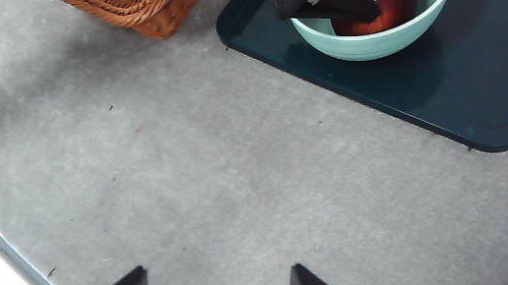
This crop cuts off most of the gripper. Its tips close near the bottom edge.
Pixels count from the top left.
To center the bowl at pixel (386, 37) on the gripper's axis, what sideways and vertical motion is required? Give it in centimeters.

11 cm right and 5 cm up

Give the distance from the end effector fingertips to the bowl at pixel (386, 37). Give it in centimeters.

about 23 cm

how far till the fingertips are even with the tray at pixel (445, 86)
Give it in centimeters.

about 22 cm

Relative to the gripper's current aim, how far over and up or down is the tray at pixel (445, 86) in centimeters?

16 cm right and 1 cm up

